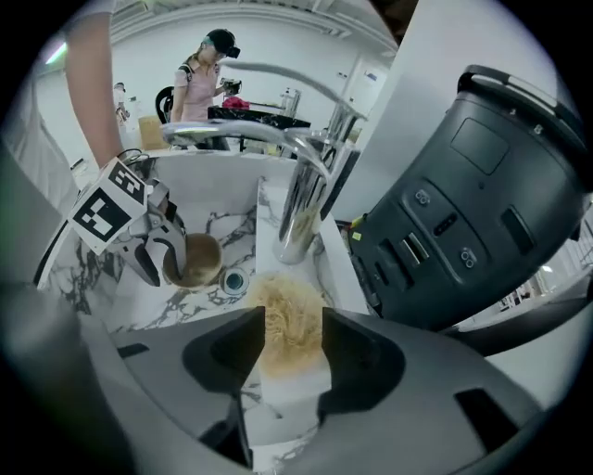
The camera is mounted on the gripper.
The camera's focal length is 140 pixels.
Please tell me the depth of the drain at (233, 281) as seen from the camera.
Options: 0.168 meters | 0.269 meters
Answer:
0.269 meters
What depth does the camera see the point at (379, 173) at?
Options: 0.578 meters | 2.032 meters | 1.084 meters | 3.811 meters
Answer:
0.578 meters
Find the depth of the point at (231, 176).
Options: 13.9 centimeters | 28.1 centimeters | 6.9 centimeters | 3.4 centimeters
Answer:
28.1 centimeters
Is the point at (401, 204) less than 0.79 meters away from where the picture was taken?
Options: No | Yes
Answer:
Yes
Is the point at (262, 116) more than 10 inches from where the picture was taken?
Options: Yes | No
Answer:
Yes
